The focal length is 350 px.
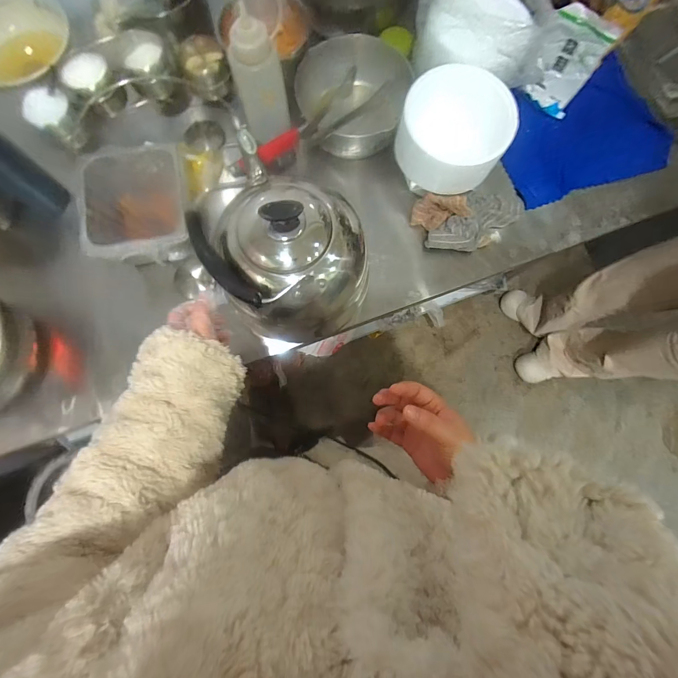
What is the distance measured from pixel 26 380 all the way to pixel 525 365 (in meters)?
1.49

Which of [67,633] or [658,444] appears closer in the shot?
[67,633]

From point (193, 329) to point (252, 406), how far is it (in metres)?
0.95

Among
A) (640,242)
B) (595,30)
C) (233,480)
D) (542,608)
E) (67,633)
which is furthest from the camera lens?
(640,242)

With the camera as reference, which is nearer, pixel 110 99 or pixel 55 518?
pixel 55 518

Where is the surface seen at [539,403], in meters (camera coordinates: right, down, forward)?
(0.795, 0.256, 1.379)

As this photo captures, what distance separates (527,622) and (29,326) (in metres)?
0.70

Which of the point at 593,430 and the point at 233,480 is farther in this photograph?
the point at 593,430

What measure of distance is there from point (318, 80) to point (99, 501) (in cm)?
73.6

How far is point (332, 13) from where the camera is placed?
2.144 ft

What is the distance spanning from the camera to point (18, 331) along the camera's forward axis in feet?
1.70

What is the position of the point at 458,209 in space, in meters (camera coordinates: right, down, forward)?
(0.196, -0.213, 0.571)

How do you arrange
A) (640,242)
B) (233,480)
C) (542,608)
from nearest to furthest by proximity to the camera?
(542,608)
(233,480)
(640,242)

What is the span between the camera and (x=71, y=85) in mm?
545

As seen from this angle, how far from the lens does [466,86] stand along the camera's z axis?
523 millimetres

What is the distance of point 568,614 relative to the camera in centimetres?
11.7

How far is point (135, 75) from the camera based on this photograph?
560 mm

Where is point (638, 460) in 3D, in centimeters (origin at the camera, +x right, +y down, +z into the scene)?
(115.0, 46.8, 133.9)

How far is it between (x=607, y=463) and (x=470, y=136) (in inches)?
54.98

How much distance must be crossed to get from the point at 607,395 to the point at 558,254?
615mm

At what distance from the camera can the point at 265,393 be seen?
4.280 ft

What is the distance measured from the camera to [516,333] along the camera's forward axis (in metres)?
1.39

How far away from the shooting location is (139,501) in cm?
29.9
